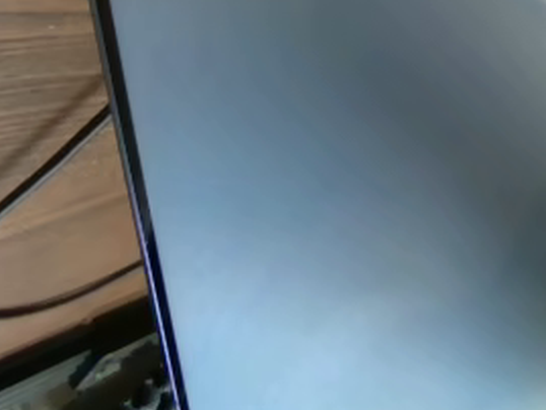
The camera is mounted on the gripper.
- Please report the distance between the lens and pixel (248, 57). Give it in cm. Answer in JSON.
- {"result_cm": 6.9}
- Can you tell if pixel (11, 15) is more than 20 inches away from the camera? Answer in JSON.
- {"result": false}
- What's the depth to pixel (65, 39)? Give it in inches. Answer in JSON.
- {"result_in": 8.0}
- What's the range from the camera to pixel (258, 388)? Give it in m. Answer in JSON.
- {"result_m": 0.091}
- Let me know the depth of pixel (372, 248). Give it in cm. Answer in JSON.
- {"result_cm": 7.7}
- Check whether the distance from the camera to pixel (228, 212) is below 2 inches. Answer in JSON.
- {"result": false}
